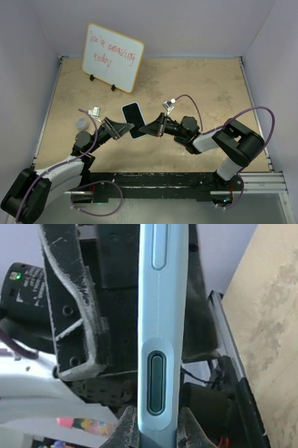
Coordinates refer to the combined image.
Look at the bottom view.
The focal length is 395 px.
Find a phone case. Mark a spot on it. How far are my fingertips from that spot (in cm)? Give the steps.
Where the fingertips would meet: at (158, 414), depth ≈ 15.0 cm
Phone case: at (163, 287), depth ≈ 9.5 cm
Forward = object depth - fingertip depth = 9.5 - 15.0 = -5.5 cm
Right of the fingertips ≈ 0.2 cm
Down from the fingertips ≈ -3.6 cm
Distance = sqrt(forward^2 + right^2 + down^2) = sqrt((-5.5)^2 + 0.2^2 + (-3.6)^2) = 6.6 cm
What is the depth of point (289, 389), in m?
0.386
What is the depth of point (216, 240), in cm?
63.6
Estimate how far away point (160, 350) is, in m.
0.099
